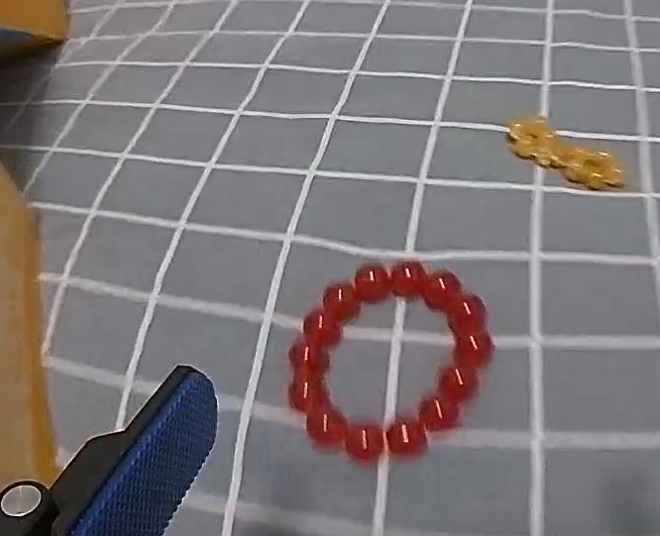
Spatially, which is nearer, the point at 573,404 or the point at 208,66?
the point at 573,404

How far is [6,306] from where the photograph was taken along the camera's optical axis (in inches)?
8.63

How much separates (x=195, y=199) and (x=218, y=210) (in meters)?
0.01

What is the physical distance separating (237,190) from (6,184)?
0.11 meters

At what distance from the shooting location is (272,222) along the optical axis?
10.09 inches

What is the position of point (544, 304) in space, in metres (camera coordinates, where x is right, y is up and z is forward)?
(0.078, -0.014, 0.214)

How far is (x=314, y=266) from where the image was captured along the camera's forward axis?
240 mm

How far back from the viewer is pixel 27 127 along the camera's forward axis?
0.32m

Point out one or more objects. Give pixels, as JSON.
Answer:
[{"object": "red bead bracelet", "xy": [388, 361]}, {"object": "yellow bead bracelet", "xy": [566, 152]}]

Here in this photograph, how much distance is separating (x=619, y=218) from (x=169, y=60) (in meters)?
0.26

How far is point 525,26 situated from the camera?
0.32m

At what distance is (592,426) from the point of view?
0.609 ft

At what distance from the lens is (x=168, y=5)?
381 mm

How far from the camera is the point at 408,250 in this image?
0.24 m

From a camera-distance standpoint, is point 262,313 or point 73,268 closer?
point 262,313

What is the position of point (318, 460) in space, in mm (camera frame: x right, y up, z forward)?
(-6, -64, 198)

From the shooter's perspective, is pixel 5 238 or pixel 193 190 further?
pixel 193 190

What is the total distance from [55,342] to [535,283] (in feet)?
0.65
